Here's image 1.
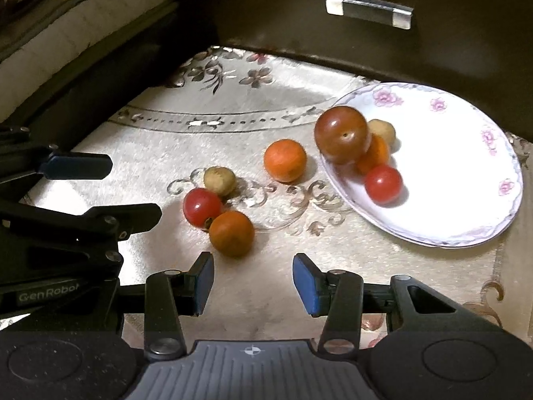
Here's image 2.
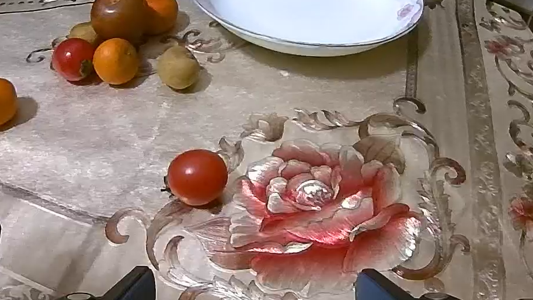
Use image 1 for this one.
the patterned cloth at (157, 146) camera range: 29.2 centimetres.
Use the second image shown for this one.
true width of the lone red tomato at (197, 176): 3.0 centimetres.
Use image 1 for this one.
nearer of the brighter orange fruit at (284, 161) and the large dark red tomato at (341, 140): The large dark red tomato.
